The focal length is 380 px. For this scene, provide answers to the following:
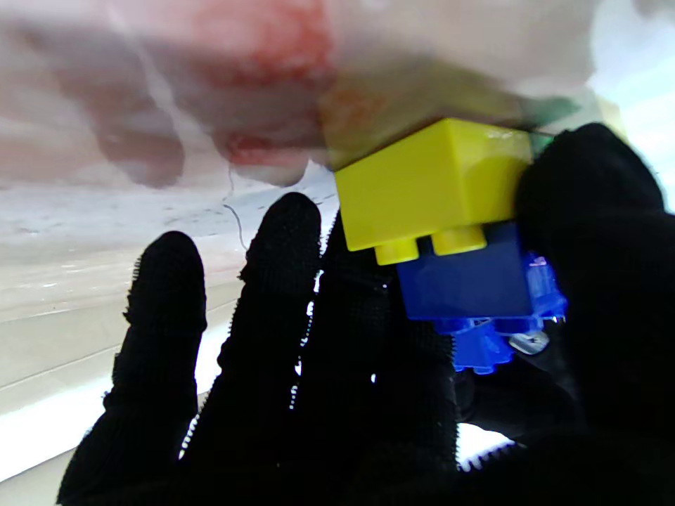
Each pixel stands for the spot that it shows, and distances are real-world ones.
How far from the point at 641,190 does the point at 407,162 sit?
3.9 centimetres

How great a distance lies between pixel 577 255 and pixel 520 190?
0.066 ft

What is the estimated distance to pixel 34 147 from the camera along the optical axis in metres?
0.051

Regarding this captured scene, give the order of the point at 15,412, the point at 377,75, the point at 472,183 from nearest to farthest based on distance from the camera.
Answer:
1. the point at 377,75
2. the point at 472,183
3. the point at 15,412

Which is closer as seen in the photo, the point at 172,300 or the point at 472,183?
the point at 472,183

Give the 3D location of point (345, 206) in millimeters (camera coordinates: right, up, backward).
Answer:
(2, 11, -90)

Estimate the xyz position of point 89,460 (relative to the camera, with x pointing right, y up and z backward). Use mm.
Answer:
(-57, -48, -84)

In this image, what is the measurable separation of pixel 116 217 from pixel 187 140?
45 millimetres

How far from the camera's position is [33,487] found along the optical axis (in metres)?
0.339

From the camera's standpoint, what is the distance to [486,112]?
7.4 centimetres

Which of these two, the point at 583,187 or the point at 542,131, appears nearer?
the point at 583,187

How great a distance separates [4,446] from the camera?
32.9cm

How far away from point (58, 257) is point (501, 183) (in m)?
0.132

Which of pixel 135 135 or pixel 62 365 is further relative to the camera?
pixel 62 365

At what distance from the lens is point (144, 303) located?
0.094 meters

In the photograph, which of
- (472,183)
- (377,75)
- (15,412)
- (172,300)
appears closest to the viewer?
(377,75)

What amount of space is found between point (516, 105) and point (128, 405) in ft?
0.355

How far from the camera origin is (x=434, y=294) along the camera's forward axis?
0.089m

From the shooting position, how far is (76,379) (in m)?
0.374

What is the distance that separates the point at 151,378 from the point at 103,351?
1.216ft

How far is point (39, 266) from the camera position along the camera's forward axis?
13.0 cm

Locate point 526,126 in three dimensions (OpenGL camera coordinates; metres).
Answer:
(0.041, 0.028, -0.087)

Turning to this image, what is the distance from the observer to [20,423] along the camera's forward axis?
1.115 ft
